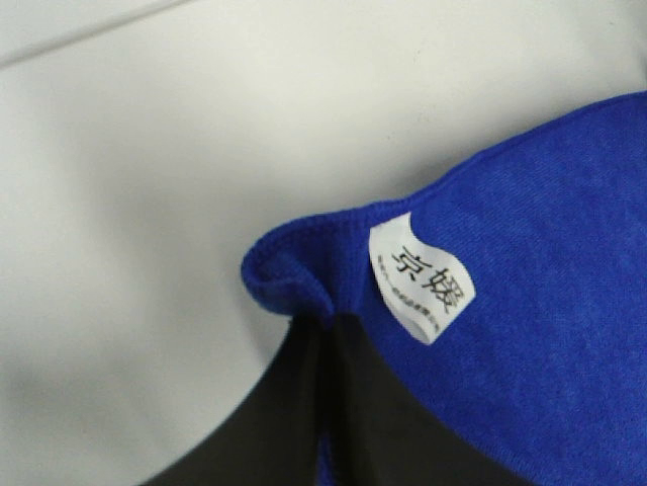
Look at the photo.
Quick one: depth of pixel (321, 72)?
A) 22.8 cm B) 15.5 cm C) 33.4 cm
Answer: A
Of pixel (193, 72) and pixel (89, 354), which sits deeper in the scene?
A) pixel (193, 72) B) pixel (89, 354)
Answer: A
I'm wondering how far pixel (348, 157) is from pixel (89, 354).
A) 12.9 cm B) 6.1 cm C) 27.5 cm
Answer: A
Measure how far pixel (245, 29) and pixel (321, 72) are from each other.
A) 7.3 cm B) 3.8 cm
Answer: B
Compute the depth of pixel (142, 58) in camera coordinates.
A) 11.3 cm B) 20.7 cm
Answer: B
